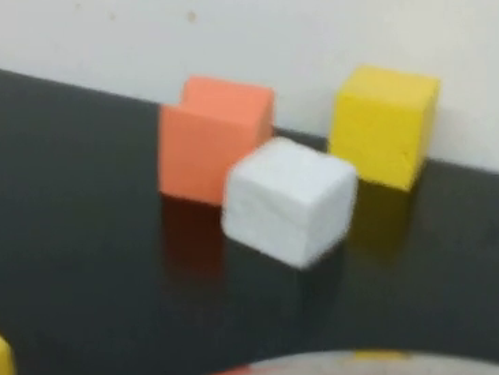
If you index the photo as a matrix with rows counted from the top, does the orange cube near (213, 138) sit in a later row than the white cube near (289, 201)?
no
Would it be a mistake to describe the orange cube near (213, 138) as being to the left of the white cube near (289, 201) in this photo?
no
To slide the orange cube near (213, 138) away from the white cube near (289, 201), which way do I push it, right or left, from the camera's view?
left
